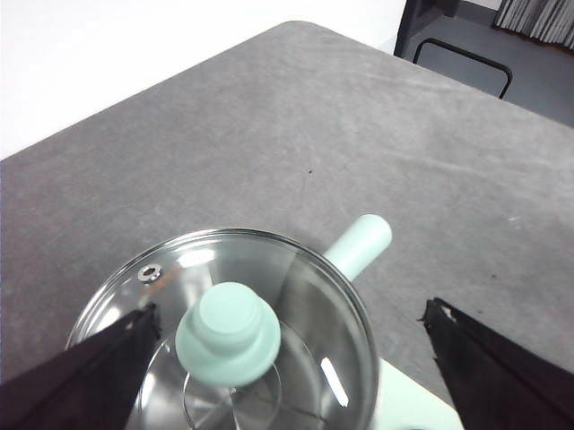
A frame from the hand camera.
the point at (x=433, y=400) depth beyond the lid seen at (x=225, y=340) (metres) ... 0.11
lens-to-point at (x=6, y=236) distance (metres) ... 0.41
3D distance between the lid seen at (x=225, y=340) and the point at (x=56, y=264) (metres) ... 0.30
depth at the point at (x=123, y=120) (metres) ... 0.55
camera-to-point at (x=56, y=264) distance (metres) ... 0.39
